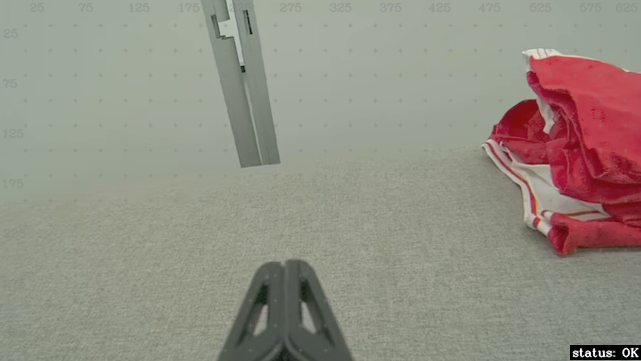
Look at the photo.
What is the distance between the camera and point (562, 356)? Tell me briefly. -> From the lens, point (562, 356) is about 23.3 cm away.
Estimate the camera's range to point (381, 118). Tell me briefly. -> From the lens, point (381, 118) is about 81.4 cm away.
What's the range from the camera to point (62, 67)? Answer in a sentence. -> As far as I can tell, point (62, 67) is 80.0 cm from the camera.
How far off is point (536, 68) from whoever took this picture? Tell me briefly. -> Point (536, 68) sits 37.9 cm from the camera.
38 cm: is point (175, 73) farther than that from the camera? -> yes
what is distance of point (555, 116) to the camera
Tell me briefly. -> From the lens, point (555, 116) is about 35.0 cm away.
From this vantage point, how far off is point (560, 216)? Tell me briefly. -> Along the camera's viewing axis, point (560, 216) is 30.5 cm out.
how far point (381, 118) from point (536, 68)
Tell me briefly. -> The 3D distance between point (381, 118) and point (536, 68) comes to 43.9 cm.
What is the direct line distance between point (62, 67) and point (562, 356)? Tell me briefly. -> Point (62, 67) and point (562, 356) are 85.5 cm apart.
